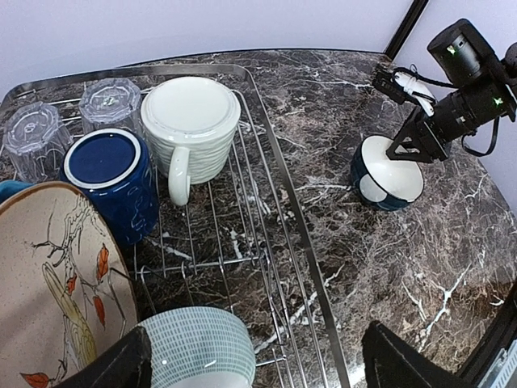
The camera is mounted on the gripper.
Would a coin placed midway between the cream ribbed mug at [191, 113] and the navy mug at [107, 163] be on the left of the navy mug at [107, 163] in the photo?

No.

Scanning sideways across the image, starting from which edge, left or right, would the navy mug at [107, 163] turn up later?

Right.

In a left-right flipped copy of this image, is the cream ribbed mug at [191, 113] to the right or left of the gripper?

Right.

